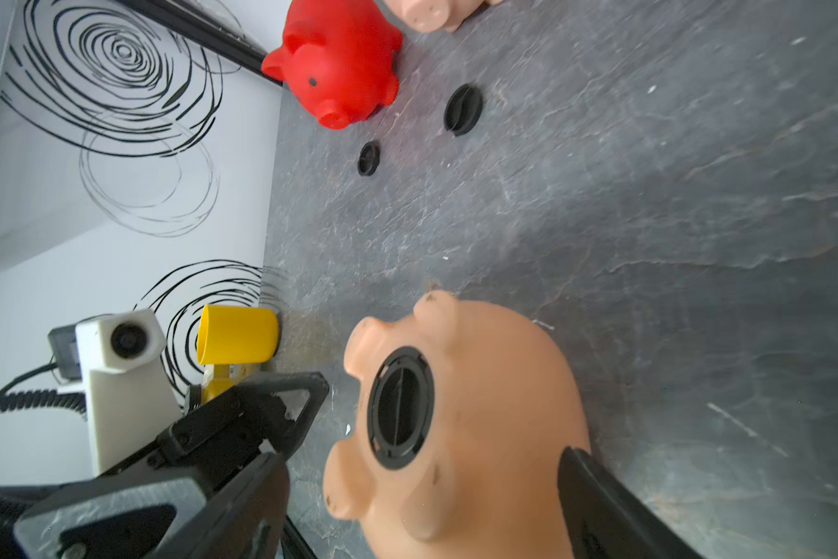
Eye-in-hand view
Looking through the gripper camera, what's the vertical distance between the gripper's aim line and the red piggy bank at (332, 60) in metres? Roughly is fine.
Up: 0.13 meters
What lateral offset separates the red piggy bank at (332, 60) from the gripper's fingertips in metres? Roughly is fine.
Left: 0.09 meters
would 0.67 meters of forward travel leave the gripper short of the red piggy bank at (332, 60)
Return a boolean.
False
